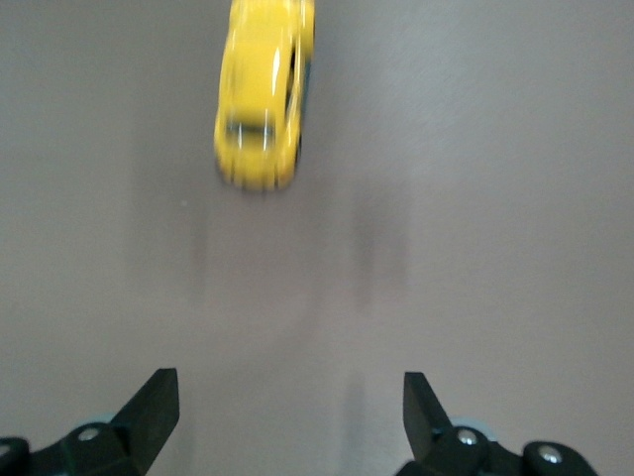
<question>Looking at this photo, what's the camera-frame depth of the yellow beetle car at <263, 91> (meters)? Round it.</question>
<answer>Around 0.18 meters.</answer>
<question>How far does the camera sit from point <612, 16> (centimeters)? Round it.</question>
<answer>22 centimeters, roughly.</answer>
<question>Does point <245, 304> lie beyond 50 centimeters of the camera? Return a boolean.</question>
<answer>false</answer>
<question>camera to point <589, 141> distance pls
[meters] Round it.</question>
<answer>Looks like 0.22 meters.</answer>
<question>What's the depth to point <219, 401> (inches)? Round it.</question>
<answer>9 inches.</answer>
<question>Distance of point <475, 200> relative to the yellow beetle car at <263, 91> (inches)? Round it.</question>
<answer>They're about 5 inches apart.</answer>
